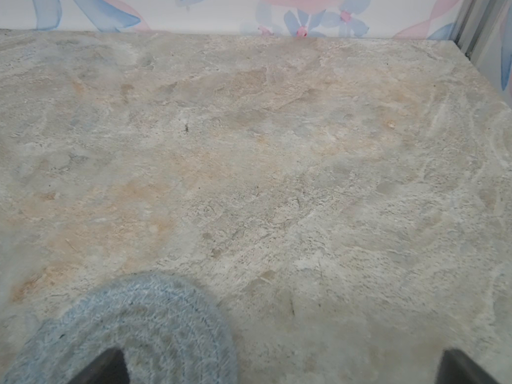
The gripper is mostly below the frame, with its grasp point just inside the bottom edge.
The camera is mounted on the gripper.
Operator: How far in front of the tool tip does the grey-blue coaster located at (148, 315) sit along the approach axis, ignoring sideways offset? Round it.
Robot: around 6cm
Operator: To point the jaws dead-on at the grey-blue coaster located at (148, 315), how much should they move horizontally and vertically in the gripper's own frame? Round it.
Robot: 7cm left, 5cm down
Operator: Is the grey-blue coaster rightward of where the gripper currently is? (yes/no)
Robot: no
